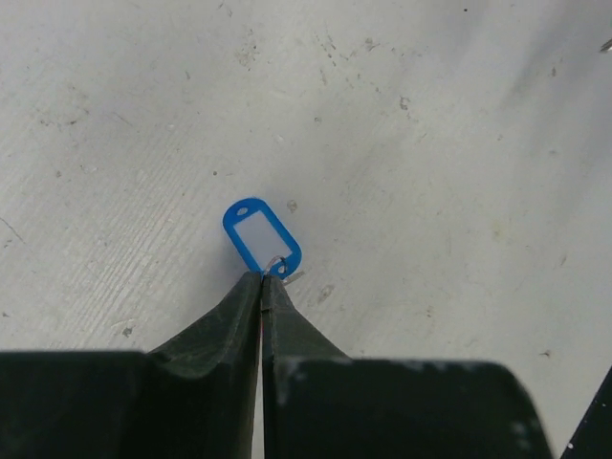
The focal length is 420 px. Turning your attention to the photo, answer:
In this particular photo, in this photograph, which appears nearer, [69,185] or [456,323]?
[69,185]

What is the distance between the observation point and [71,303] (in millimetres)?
174

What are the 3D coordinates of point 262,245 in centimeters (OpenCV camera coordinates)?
(-2.0, 0.7, 19.0)

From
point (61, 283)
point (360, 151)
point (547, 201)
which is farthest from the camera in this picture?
point (547, 201)

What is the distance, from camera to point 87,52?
180mm

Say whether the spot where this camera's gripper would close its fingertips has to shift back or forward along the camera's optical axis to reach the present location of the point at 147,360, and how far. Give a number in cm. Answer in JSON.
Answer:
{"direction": "back", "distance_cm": 11.1}

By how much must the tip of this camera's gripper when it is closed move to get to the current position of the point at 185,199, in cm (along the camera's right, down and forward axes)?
(-4.0, -3.3, 3.8)

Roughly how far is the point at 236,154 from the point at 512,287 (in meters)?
0.157

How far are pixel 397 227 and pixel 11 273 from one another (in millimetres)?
178

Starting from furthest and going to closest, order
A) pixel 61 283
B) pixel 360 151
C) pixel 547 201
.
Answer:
pixel 547 201 > pixel 360 151 > pixel 61 283

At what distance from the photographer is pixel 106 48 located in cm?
18.2

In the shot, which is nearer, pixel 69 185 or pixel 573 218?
pixel 69 185

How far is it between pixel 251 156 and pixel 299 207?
3.3 centimetres

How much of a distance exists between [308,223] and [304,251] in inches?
0.53

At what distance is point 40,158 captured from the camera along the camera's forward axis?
174 millimetres

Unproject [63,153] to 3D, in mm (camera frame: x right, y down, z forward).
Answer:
(-108, -34, 176)

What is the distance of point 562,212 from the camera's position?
0.760ft

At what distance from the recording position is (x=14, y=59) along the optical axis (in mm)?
173

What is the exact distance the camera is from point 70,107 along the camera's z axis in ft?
0.582

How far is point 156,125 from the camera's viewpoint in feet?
0.608

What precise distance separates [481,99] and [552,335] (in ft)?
0.427

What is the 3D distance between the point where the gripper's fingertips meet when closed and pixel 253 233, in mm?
45

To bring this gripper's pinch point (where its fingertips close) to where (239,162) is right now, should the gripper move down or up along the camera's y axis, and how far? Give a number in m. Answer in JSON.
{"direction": "up", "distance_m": 0.050}

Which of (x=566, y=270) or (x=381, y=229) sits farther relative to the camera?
(x=566, y=270)

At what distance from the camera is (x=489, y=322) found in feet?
0.718

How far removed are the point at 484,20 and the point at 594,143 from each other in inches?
3.60

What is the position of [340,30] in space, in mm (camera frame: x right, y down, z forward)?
(17, -99, 208)
